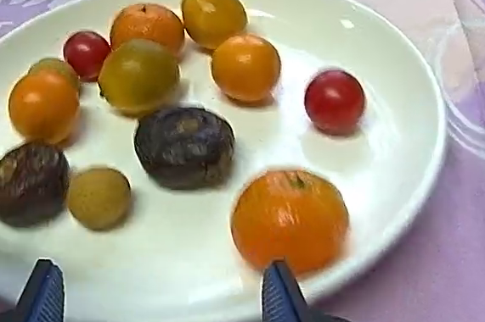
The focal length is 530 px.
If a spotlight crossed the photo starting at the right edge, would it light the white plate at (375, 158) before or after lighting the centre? before
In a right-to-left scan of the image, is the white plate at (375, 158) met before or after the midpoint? before
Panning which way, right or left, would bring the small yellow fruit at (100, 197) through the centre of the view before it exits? left
